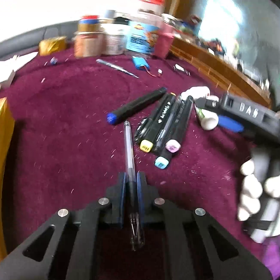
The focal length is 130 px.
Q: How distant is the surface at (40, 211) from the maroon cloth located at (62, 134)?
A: Roughly 93 mm.
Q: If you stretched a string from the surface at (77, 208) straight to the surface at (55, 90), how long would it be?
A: Roughly 195 mm.
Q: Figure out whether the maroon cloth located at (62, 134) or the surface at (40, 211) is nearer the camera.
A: The surface at (40, 211).
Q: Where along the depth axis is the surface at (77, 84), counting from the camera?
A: Roughly 209 mm.
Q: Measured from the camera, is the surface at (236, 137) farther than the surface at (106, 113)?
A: Yes.
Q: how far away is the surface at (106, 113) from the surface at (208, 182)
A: Roughly 164 mm.
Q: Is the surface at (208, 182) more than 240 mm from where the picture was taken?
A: No.
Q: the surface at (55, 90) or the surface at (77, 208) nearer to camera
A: The surface at (77, 208).
